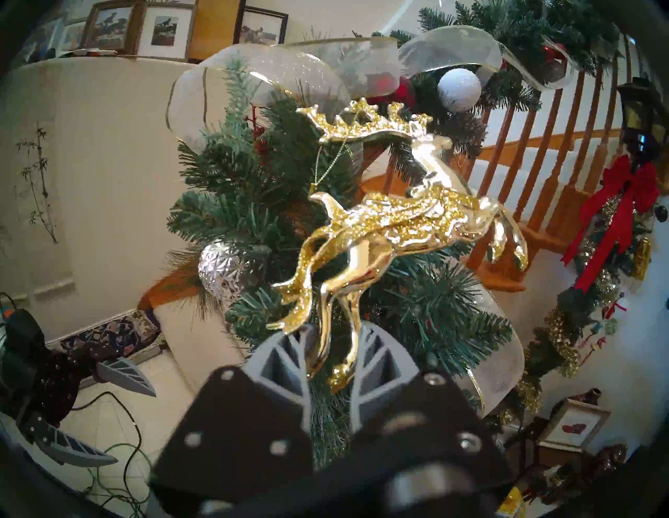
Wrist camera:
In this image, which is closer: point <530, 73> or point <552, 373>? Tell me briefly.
It's point <530, 73>.
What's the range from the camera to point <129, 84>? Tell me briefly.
Depth: 93.2 cm.
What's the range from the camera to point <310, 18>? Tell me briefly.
Depth: 130.3 cm.
